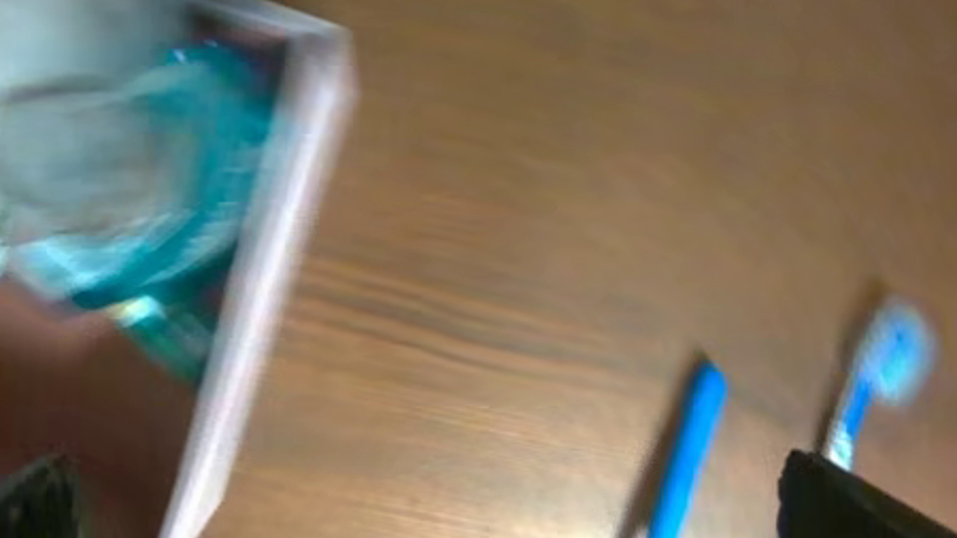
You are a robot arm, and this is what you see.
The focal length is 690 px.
Operator: Would pushing the blue-and-white handle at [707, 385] toward the gripper mean moving it rightward in the camera's view?
A: no
B: yes
Robot: A: no
Operator: Scanning this image right to left, as in Arabic, would you reach the blue-and-white handle after or before the centre?
A: after
B: before
Robot: B: before
